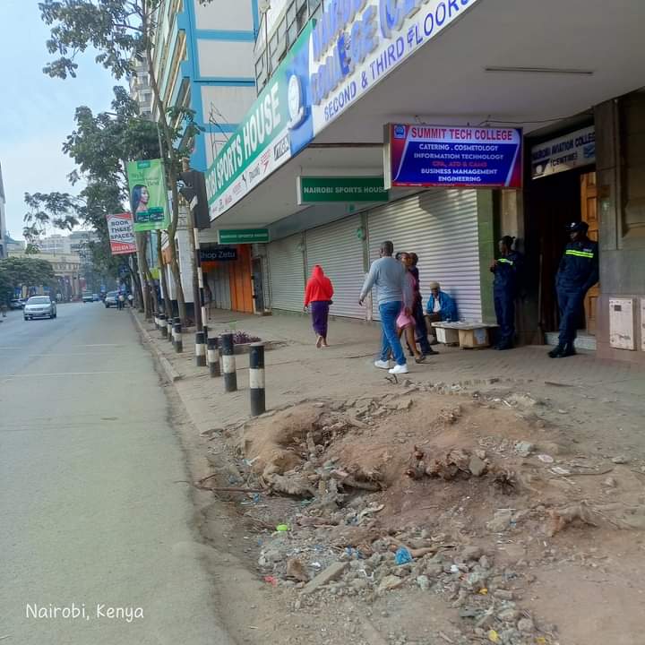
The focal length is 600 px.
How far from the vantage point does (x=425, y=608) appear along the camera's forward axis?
2.98m

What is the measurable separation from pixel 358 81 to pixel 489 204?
393 cm

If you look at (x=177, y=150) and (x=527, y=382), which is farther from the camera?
(x=177, y=150)

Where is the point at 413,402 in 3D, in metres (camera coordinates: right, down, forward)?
(0.87, 0.77, 5.75)

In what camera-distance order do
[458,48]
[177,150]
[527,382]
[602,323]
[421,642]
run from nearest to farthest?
[421,642] → [458,48] → [527,382] → [602,323] → [177,150]

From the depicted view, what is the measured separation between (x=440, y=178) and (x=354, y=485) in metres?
4.61

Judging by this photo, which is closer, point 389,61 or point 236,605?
point 236,605

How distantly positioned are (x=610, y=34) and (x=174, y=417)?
6439 mm

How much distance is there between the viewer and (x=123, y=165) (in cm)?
2291

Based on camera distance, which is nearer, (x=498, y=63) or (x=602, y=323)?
(x=498, y=63)

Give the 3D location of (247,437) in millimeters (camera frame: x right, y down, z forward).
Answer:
(-764, 1176, 6137)

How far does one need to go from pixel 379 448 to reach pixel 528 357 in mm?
4473

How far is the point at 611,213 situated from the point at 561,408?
3.41 meters

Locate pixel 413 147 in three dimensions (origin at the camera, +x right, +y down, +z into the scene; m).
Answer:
(1.15, -2.22, 7.62)

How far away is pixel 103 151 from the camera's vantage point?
20078 millimetres

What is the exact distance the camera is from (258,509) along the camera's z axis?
464 cm

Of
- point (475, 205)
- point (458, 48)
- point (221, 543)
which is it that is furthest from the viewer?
point (475, 205)

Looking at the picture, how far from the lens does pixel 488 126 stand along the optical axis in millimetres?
8156

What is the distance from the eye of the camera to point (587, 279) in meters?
7.89

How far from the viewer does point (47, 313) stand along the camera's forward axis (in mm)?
40344

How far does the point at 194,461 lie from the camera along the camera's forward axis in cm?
579

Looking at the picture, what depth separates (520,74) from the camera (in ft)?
21.0

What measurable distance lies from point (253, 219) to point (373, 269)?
42.5 feet
